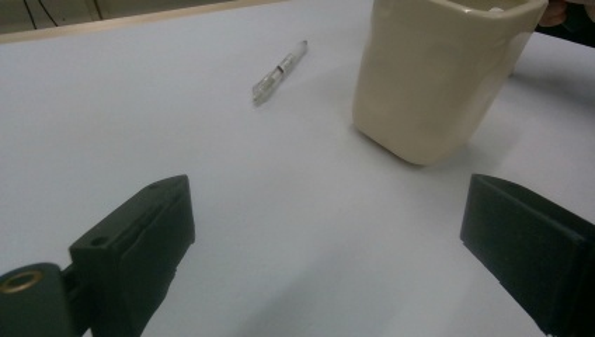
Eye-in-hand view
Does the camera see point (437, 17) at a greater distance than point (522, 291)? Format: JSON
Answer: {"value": true}
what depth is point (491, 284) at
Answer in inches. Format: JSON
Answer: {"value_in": 6.3}
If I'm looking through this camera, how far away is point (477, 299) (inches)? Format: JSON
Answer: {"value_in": 6.1}
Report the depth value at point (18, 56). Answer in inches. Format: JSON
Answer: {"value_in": 11.7}
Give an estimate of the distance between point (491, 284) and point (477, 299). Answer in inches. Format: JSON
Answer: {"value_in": 0.6}
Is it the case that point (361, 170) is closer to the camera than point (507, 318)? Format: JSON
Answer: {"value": false}
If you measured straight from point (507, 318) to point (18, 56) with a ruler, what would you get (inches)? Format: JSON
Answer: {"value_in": 17.6}
